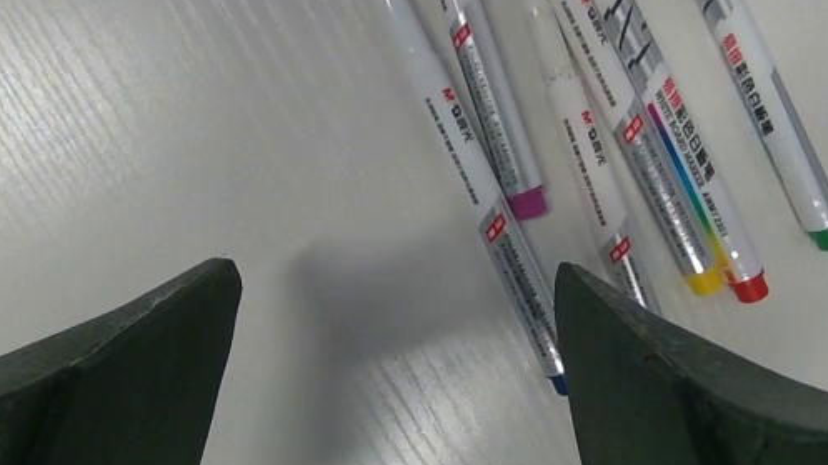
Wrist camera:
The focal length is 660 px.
Can you tell me the distance from the gripper's fingers to the white pen at (x=782, y=134)? 10.9 centimetres
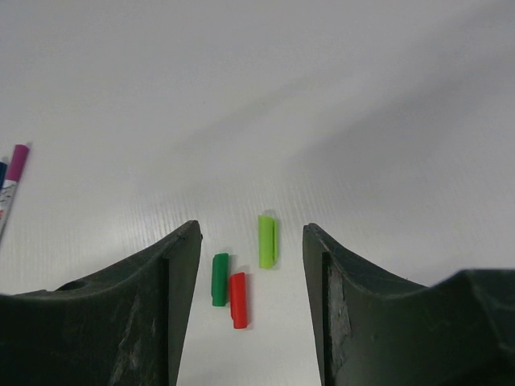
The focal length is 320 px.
Can you tell me the distance from the gripper's fingers to the green cap at (x=220, y=260)? 11.8 centimetres
